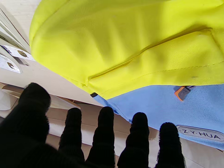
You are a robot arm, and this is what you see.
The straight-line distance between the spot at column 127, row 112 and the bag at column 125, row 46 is 166 millimetres.
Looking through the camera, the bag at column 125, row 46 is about 168 millimetres away.
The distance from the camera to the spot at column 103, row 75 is 225 millimetres.
